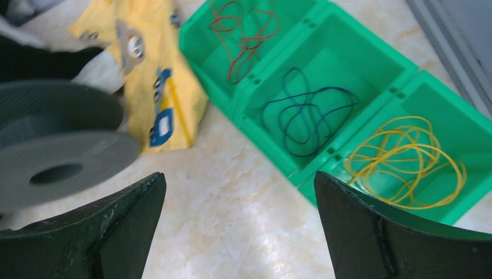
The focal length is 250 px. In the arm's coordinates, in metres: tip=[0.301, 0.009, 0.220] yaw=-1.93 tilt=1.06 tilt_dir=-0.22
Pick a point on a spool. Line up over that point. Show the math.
Spool: at (65, 151)
Where the gripper would land: (276, 181)
Offset right in the image ≈ -0.208 m
Offset up in the image ≈ 0.029 m
Image right, in the arm's axes = (cos(yaw), sin(yaw)) = (cos(-1.93), sin(-1.93)) = (-0.352, -0.936)
Image up, in the arm's axes = (-sin(yaw), cos(yaw)) = (0.936, -0.352)
Move = offset right × image right + offset up × image up = -0.208 × (-0.352, -0.936) + 0.029 × (0.936, -0.352) = (0.100, 0.184) m
Goal = tip + move = (0.301, 0.009) + (0.100, 0.184) = (0.401, 0.193) m
Distance to move = √(0.100² + 0.184²) = 0.209 m
Lined up to begin with (within 0.02 m)? 0.209 ≥ 0.02, so no
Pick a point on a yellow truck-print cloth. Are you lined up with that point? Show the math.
Yellow truck-print cloth: at (166, 99)
Where the gripper would land: (276, 181)
Offset right in the image ≈ -0.139 m
Offset up in the image ≈ 0.107 m
Image right, in the arm's axes = (cos(yaw), sin(yaw)) = (cos(-1.93), sin(-1.93)) = (-0.352, -0.936)
Image up, in the arm's axes = (-sin(yaw), cos(yaw)) = (0.936, -0.352)
Move = offset right × image right + offset up × image up = -0.139 × (-0.352, -0.936) + 0.107 × (0.936, -0.352) = (0.149, 0.092) m
Goal = tip + move = (0.301, 0.009) + (0.149, 0.092) = (0.450, 0.101) m
Distance to move = √(0.149² + 0.092²) = 0.175 m
Lined up (within 0.02 m)? 0.175 ≥ 0.02, so no
